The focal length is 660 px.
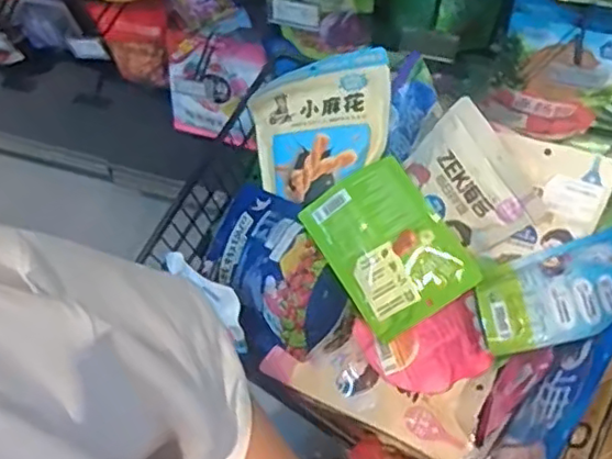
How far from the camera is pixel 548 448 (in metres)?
0.584

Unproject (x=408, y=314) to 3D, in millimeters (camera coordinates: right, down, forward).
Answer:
(107, 90, 689)

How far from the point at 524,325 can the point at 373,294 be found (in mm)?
158

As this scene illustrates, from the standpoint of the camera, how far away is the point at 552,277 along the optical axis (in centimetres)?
66.0

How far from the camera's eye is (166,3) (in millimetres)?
1349

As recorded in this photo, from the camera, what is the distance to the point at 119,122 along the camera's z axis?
176.4cm

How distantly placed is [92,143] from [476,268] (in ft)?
4.438

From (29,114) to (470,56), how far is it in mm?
1177

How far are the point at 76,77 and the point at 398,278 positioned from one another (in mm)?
1313

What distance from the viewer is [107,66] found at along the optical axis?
1704 millimetres

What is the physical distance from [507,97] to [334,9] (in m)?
0.325

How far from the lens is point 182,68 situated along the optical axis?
56.53 inches

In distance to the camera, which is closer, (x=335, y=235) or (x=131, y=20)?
(x=335, y=235)

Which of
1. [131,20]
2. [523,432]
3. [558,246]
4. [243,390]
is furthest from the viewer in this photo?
[131,20]

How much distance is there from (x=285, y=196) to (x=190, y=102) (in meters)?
0.723

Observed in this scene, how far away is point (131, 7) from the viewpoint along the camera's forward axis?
1.355 metres

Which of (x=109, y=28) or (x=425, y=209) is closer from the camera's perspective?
(x=425, y=209)

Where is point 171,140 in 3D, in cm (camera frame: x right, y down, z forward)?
(-34.2, -22.9, 171.0)

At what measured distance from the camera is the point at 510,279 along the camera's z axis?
0.677 meters

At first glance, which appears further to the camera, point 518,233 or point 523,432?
point 518,233

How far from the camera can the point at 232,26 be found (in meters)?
1.229

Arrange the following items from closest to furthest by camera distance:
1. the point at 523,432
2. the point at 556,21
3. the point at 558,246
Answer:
the point at 523,432, the point at 558,246, the point at 556,21

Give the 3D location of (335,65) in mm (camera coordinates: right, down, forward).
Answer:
(38, -208, 833)
